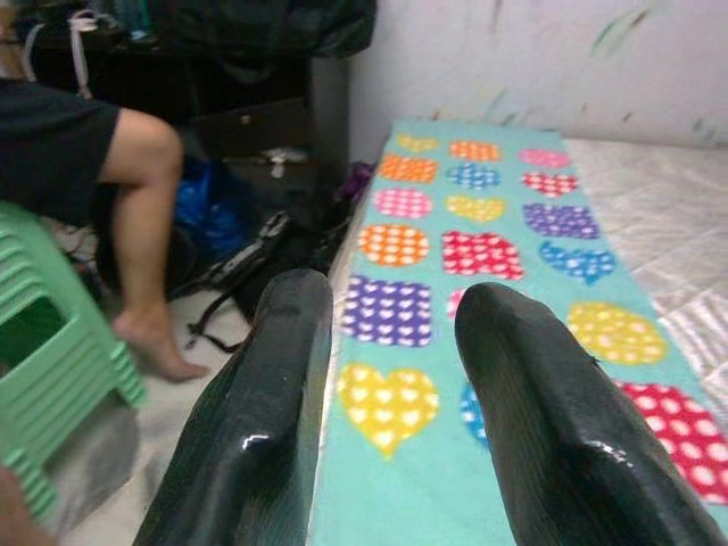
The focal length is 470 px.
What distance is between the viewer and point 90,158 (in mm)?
836

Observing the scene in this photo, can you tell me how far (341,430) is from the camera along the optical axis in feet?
1.679

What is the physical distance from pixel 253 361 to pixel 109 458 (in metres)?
1.084

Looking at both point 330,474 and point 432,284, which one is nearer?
point 330,474

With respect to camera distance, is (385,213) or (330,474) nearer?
(330,474)

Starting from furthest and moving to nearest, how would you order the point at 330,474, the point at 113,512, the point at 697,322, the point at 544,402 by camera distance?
the point at 113,512, the point at 697,322, the point at 330,474, the point at 544,402

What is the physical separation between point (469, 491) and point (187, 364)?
0.824 m

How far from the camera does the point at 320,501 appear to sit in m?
0.445

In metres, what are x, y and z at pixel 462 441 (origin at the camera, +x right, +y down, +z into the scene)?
(0.103, 0.191, 0.503)

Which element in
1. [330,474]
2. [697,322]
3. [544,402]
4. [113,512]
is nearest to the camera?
[544,402]

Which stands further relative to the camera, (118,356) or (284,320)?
(118,356)

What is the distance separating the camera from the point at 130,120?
87.9cm

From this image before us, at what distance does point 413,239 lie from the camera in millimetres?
849

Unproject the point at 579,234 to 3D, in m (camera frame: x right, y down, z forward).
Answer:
(0.407, -0.065, 0.883)

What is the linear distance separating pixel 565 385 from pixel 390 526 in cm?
42.9

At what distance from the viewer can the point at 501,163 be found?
45.62 inches

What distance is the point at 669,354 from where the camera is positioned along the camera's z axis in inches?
24.59

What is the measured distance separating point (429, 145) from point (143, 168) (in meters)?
0.709

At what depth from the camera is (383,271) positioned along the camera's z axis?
0.764 metres

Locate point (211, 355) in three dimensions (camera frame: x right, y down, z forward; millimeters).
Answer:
(-402, 221, 1167)

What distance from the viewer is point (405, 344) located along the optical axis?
62.7 centimetres

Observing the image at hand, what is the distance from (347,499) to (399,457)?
0.234 ft

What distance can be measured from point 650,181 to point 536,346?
1.256m
